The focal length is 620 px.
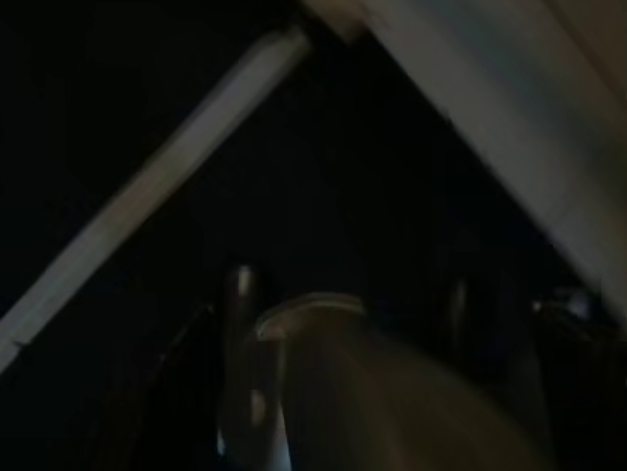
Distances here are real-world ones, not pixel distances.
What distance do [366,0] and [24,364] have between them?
500mm

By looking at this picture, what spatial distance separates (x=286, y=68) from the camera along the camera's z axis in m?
0.63

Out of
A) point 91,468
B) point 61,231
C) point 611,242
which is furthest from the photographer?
point 611,242

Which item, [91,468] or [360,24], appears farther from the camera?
[360,24]

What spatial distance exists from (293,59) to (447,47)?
0.553 feet

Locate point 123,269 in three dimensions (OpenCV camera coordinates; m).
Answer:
(-0.191, 0.035, 0.627)

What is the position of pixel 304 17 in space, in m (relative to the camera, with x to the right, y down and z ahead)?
(-0.009, -0.217, 0.625)

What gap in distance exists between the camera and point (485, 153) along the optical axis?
0.69 meters

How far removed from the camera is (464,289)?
0.69m

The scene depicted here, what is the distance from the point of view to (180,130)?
62.2 centimetres

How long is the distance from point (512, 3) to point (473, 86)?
109mm

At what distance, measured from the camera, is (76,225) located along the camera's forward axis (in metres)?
0.61

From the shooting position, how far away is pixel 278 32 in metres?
0.62

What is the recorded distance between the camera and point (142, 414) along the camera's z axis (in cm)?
7.6

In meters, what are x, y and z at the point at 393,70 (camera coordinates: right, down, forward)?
(0.084, -0.173, 0.652)

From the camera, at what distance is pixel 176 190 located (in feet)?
2.07

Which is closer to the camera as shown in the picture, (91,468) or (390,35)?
(91,468)

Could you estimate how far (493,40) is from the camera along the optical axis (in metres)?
0.69

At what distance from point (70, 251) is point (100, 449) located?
581mm

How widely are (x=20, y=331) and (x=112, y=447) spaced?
0.60m

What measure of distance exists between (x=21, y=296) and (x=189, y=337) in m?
0.57

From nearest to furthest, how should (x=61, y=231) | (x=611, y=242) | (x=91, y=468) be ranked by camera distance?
1. (x=91, y=468)
2. (x=61, y=231)
3. (x=611, y=242)

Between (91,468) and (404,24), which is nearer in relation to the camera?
(91,468)
